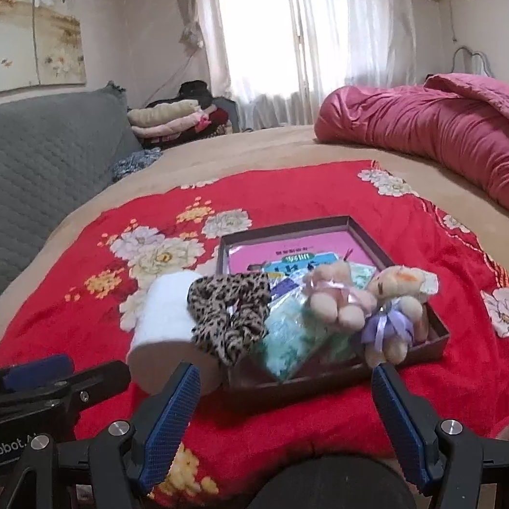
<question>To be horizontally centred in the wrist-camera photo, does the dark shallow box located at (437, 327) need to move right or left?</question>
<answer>left</answer>
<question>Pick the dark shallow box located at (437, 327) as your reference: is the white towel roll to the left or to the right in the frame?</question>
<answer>left</answer>
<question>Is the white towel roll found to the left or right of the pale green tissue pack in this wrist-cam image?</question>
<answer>left</answer>
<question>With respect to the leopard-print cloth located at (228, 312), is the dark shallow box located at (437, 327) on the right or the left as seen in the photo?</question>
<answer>right</answer>
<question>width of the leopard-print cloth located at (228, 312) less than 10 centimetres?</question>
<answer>yes</answer>
